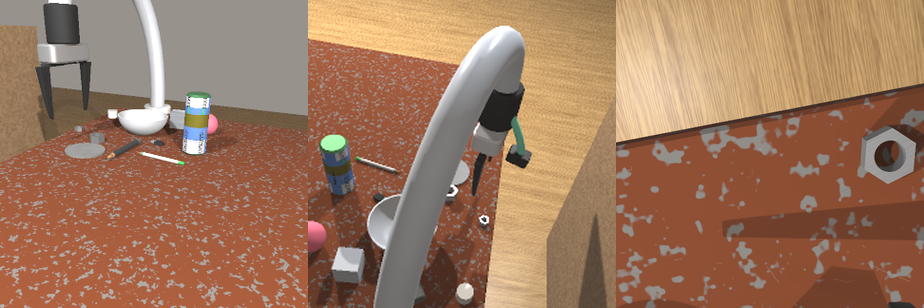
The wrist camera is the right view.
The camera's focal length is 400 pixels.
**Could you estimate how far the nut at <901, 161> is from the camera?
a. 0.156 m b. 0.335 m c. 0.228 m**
a. 0.156 m

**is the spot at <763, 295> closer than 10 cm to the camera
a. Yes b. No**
b. No

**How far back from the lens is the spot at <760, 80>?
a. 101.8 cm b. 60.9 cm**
a. 101.8 cm

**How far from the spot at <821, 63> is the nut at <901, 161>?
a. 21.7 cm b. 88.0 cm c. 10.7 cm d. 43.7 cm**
b. 88.0 cm

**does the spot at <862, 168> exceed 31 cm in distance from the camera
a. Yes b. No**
b. No

